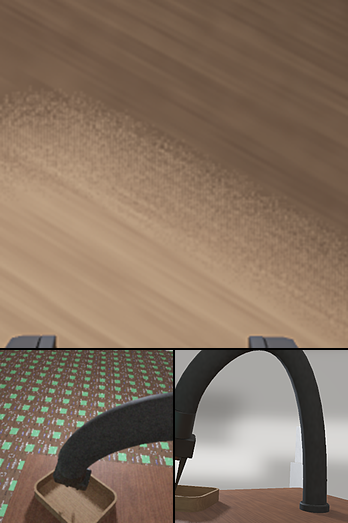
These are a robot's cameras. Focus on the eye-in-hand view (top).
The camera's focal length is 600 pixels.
| distance camera to the tray at pixel (155, 123) | 12.5 centimetres |
| camera-to-spot at pixel (255, 213) distance | 12.3 centimetres |
| measured depth of the spot at pixel (342, 51) | 12.3 centimetres |
| estimated depth of the spot at pixel (219, 41) | 12.5 centimetres |
| the spot at pixel (129, 296) z-depth | 12.4 centimetres |
| camera range to the spot at pixel (201, 63) | 12.5 centimetres |
| the spot at pixel (282, 215) depth | 12.2 centimetres |
| camera-to-spot at pixel (15, 183) distance | 12.7 centimetres |
